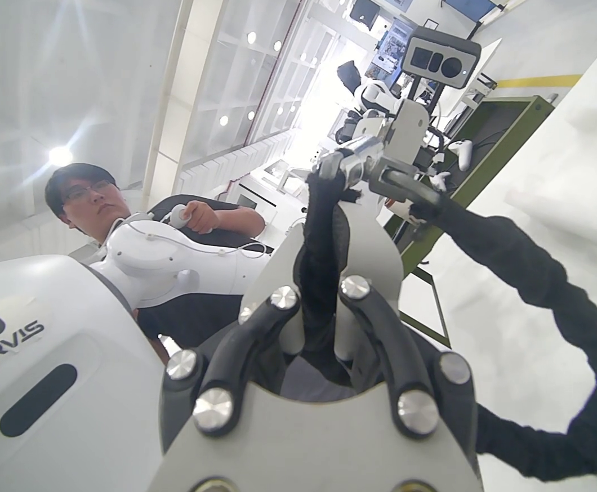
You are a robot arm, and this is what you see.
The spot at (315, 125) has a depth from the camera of 642.9 cm.
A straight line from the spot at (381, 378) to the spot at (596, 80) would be 57.6 cm long.
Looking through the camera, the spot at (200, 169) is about 530.6 cm away.
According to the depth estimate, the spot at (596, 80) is 32.7 cm from the camera.
